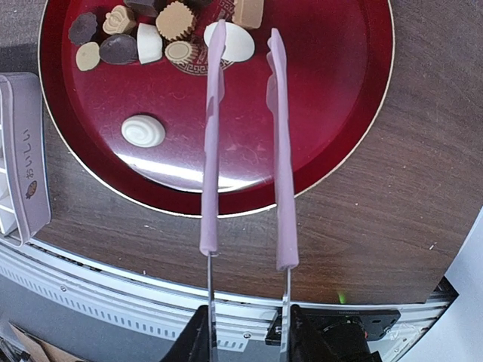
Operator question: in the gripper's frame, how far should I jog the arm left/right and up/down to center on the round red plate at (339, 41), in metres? right by 0.076 and up by 0.118
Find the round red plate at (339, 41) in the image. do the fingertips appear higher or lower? lower
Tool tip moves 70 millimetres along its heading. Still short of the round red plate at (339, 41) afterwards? yes
